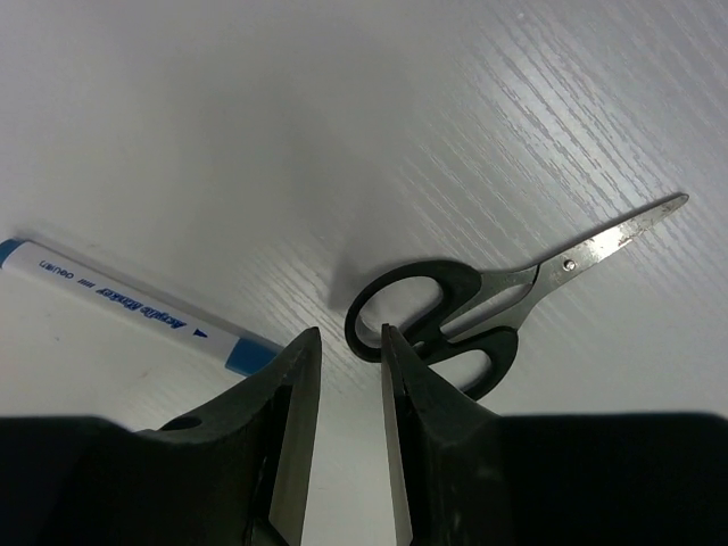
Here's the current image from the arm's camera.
Is the blue cap seen at (248,356) located at the right of the gripper, in this picture? No
